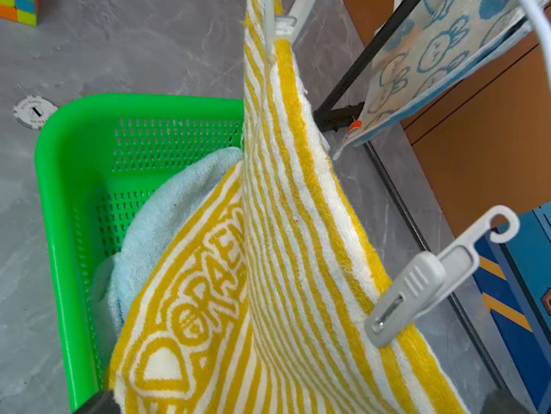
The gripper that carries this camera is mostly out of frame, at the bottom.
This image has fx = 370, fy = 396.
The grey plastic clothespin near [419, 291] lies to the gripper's right.
